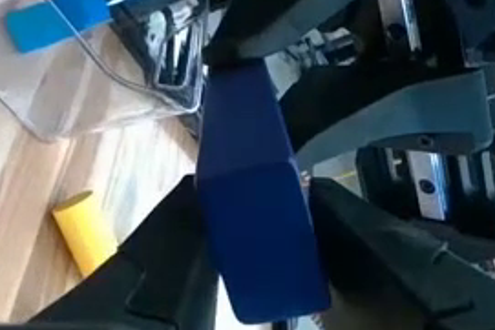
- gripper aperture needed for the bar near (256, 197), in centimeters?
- 1.5 cm
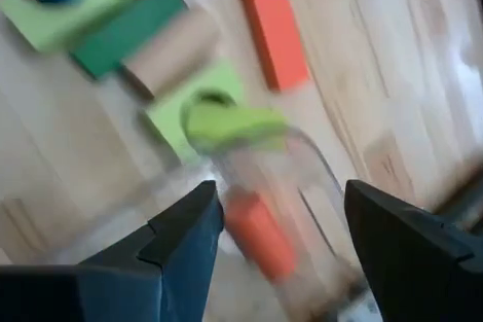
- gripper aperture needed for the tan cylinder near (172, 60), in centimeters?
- 2.9 cm
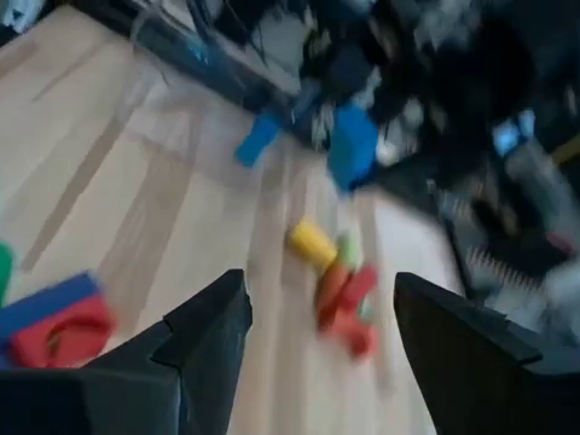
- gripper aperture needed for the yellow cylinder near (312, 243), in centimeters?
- 4.2 cm
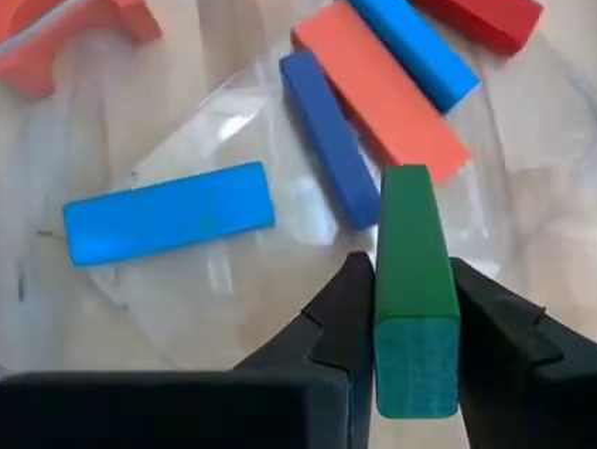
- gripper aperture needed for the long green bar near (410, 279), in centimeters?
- 1.4 cm
